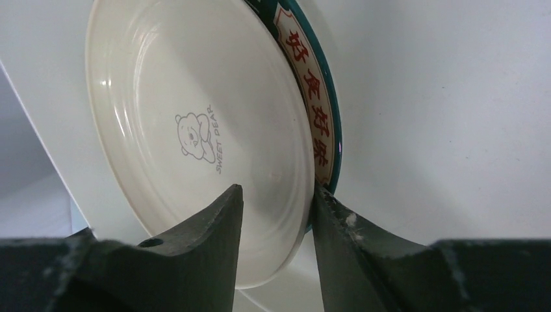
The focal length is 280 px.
What lateral offset separates the plate at column 201, row 117 from the gripper's fingertips?
(A) 1.8 inches to the left
(B) 1.8 inches to the right

(A) 1.8 inches to the left

How far away along the pointing direction is the plate at column 201, row 117 from the gripper fingertips?
(A) 5.1 inches
(B) 1.8 inches
(C) 3.0 inches
(D) 1.1 inches

(B) 1.8 inches

